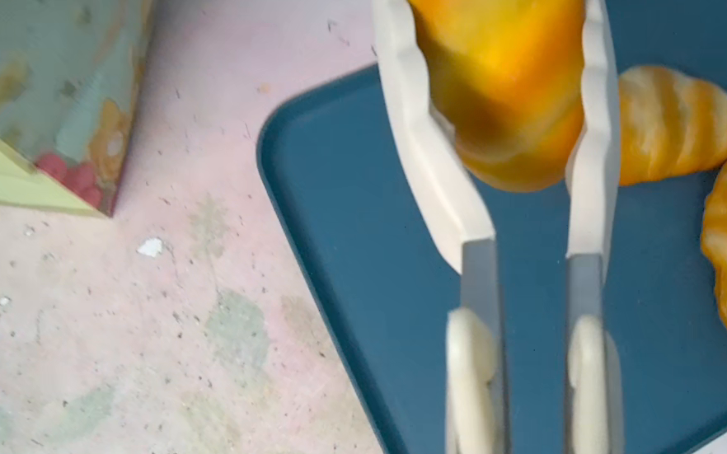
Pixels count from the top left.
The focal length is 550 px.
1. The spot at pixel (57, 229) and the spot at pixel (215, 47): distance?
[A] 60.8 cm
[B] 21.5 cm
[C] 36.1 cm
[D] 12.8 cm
[D] 12.8 cm
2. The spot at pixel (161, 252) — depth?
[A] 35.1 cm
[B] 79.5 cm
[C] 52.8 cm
[A] 35.1 cm
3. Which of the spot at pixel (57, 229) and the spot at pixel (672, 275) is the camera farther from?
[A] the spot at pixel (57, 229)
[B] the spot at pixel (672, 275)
[A] the spot at pixel (57, 229)
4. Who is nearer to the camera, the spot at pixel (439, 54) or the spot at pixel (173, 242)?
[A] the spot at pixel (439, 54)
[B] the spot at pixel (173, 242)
[A] the spot at pixel (439, 54)
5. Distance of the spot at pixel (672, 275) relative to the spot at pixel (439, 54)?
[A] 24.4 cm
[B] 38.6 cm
[A] 24.4 cm
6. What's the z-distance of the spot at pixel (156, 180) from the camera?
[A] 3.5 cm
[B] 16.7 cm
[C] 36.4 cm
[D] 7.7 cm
[C] 36.4 cm
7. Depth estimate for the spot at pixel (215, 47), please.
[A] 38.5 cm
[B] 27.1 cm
[A] 38.5 cm
